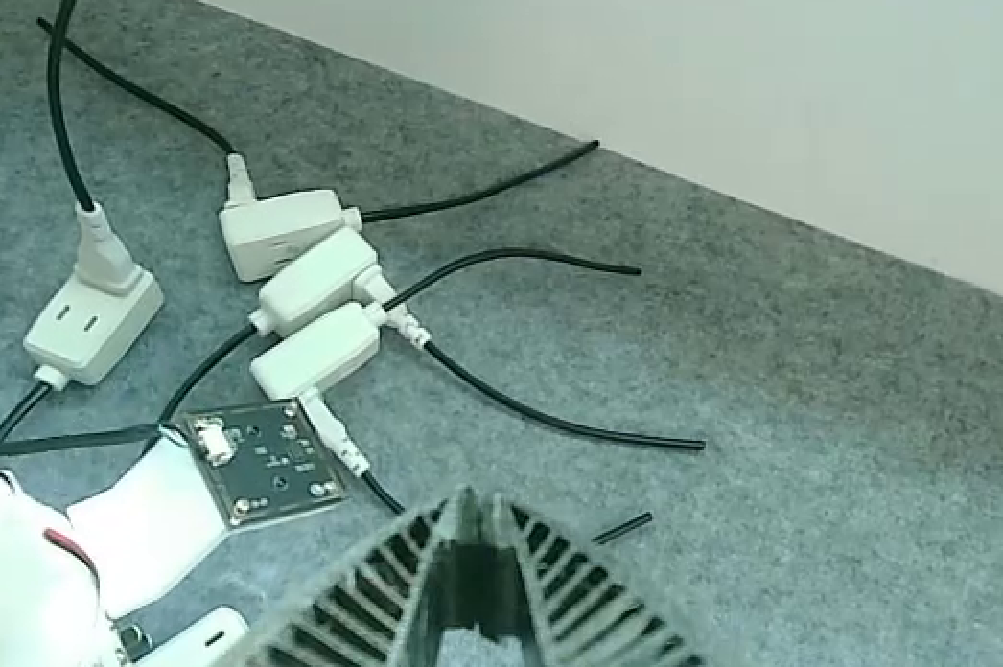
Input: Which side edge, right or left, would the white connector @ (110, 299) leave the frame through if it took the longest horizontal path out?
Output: right
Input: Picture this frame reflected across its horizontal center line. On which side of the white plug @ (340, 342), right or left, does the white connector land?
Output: left
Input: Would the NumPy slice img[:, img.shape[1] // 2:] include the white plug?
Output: no
